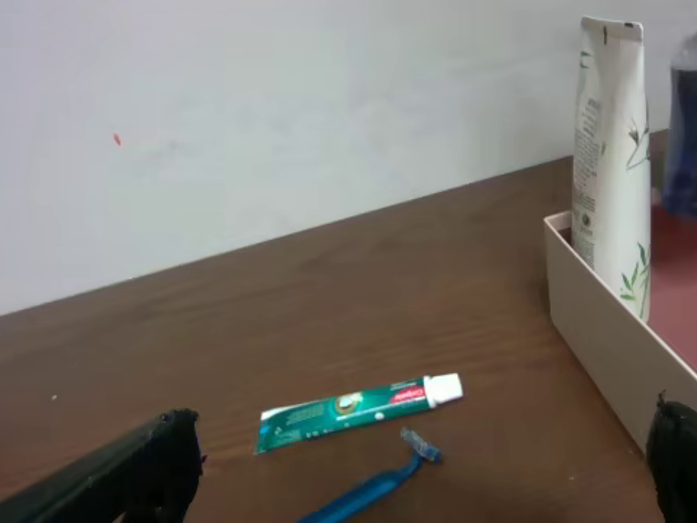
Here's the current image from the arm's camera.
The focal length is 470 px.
To list the white tube ahead of the toothpaste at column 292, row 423 when naming things across the image from one edge to the other, which edge, right or left, do you begin at? Format: JSON
=> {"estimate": "right"}
If I tell someone standing where the camera is to look right of the white tube to find the toothpaste, is that correct advice? Format: JSON
=> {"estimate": "no"}
